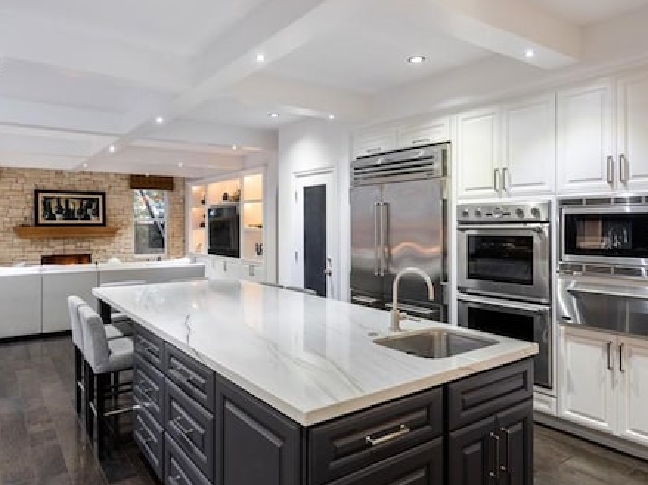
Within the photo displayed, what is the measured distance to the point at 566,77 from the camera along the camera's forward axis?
3.18 metres

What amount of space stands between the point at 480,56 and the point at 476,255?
1466 millimetres

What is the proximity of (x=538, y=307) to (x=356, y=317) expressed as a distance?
1.44m

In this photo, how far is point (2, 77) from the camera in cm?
381

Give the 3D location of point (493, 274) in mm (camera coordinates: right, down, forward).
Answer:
(1264, 249, 3578)

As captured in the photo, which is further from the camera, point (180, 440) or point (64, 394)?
point (64, 394)

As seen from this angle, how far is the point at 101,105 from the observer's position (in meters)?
4.84

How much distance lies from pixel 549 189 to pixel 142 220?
902cm

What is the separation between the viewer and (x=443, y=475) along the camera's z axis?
1664mm

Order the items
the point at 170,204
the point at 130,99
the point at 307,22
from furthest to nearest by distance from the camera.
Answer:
the point at 170,204 → the point at 130,99 → the point at 307,22

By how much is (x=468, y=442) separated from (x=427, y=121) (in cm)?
295

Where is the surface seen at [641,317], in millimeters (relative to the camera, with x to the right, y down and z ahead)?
(1854, 447, 2832)

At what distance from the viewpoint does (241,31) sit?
2.88 m

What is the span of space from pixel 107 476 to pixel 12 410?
143 cm

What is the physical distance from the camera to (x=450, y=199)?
3.88 meters

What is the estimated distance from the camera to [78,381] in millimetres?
3433

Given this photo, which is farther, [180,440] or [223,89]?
[223,89]

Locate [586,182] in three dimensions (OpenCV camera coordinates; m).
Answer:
(1.65, -0.38, 3.07)

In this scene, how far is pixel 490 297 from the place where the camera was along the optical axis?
3602 millimetres

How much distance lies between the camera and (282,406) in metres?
1.37

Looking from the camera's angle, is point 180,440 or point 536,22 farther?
point 536,22

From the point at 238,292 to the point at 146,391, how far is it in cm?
116

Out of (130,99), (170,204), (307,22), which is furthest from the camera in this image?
(170,204)
